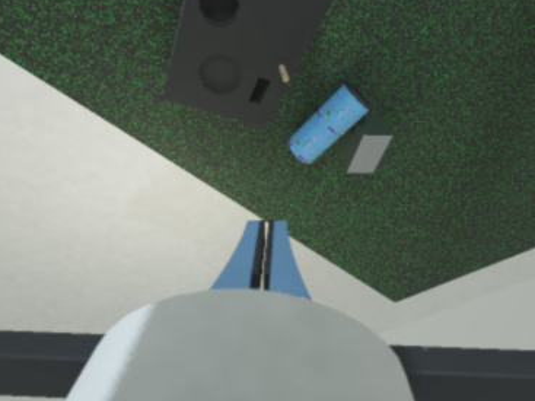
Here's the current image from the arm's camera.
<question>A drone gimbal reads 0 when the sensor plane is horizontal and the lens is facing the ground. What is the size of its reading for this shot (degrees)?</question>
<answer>approx. 51 degrees</answer>
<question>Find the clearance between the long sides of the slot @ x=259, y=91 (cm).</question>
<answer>approx. 1.5 centimetres</answer>
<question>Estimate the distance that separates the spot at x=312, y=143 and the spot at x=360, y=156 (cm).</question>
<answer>approx. 8.8 centimetres</answer>
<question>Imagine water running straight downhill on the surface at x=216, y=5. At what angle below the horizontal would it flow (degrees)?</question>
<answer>approx. 0 degrees</answer>
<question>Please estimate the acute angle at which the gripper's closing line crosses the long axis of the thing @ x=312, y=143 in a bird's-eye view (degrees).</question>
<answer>approx. 50 degrees</answer>
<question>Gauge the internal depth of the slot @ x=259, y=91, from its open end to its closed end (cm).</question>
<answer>approx. 1.6 centimetres</answer>
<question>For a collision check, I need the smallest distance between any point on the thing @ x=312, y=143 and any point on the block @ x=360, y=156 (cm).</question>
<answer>approx. 1.1 centimetres</answer>
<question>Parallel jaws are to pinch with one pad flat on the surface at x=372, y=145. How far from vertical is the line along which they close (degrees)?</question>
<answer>approx. 0 degrees</answer>
